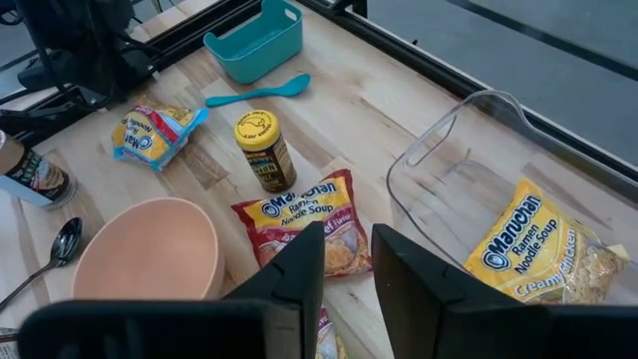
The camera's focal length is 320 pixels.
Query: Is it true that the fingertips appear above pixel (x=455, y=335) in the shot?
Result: Yes.
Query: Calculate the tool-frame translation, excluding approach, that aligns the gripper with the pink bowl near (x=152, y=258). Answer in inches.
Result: Go 8.1 inches left and 6.3 inches down.
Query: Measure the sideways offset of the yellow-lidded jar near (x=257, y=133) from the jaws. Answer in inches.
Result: 2.9 inches left, approximately.
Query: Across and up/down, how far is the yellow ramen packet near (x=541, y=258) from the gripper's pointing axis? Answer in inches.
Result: Move 7.4 inches right and 4.3 inches down.
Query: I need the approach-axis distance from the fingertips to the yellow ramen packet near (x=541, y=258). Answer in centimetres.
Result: About 14.8 centimetres.
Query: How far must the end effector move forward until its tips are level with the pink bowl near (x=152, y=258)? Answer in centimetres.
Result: About 22.3 centimetres along the axis.
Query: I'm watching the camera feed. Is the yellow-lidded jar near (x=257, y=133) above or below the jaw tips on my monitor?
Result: The yellow-lidded jar near (x=257, y=133) appears above the jaw tips in the shot.
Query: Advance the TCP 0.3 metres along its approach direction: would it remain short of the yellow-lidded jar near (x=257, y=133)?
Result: No.
